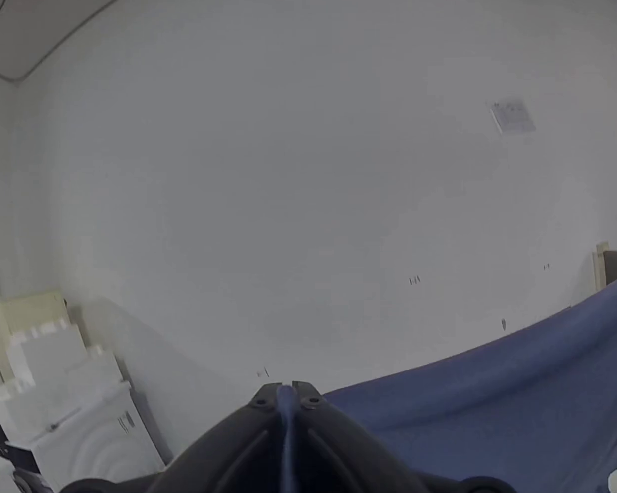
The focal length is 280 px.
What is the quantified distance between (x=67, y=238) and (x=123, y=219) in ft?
1.426

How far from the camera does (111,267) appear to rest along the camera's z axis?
109.0 centimetres

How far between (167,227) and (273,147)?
1.741 ft

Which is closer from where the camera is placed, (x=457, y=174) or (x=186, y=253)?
(x=457, y=174)

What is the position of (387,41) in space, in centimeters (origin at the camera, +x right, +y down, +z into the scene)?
(34.9, -86.8, 97.6)

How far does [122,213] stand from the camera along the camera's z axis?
3.560ft

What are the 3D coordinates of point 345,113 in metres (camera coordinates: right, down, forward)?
(0.144, -0.501, 0.999)

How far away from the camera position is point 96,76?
111.9 centimetres

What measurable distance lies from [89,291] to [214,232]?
76.0cm

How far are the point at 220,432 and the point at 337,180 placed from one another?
98.6cm

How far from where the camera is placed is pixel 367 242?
0.990m

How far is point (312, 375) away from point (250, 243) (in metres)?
0.552

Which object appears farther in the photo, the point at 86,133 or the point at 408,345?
the point at 86,133

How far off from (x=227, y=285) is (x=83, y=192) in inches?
36.27

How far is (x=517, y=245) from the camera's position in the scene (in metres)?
0.933

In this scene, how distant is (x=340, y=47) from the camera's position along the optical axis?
3.275 feet

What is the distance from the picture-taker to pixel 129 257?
108.0 cm

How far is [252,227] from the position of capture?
1030 millimetres

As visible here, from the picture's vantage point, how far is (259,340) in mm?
1022

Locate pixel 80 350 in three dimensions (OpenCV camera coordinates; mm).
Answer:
(-895, 399, 822)

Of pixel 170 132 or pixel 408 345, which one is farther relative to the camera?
pixel 170 132
